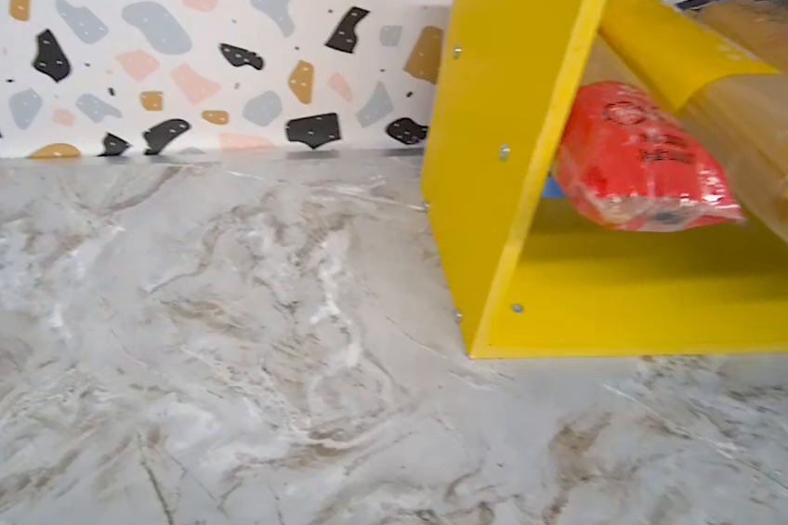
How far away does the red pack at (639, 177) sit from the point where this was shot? 29.5 centimetres.
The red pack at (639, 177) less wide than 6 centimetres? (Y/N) N.
